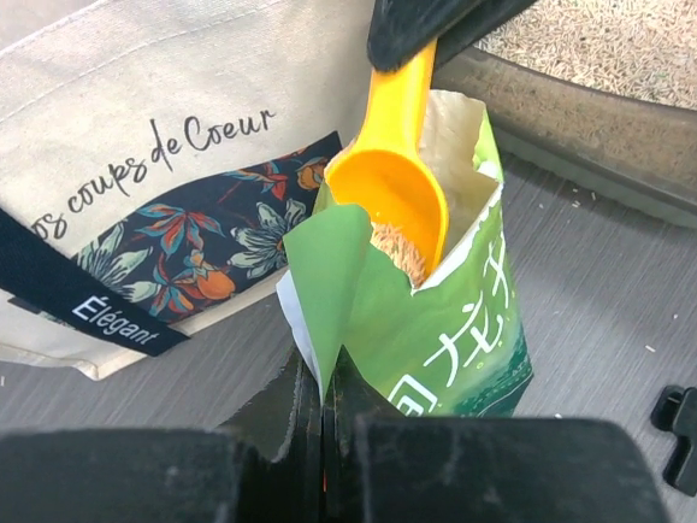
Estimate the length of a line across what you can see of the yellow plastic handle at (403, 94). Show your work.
Real size ≈ 2.3 cm
Endpoints: (370, 88), (428, 100)
Size in the image = sqrt((428 - 370)^2 + (100 - 88)^2) = 59 px
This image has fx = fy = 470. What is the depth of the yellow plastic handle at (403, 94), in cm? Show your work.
Depth = focal length * real size / size in the image = 470 * 2.3 / 59 = 18.3 cm
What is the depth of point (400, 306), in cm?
17.0
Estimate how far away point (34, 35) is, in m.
0.204
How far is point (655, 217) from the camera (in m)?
0.380
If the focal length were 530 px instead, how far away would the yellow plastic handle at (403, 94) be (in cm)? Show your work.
Depth = focal length * real size / size in the image = 530 * 2.3 / 59 = 20.7 cm
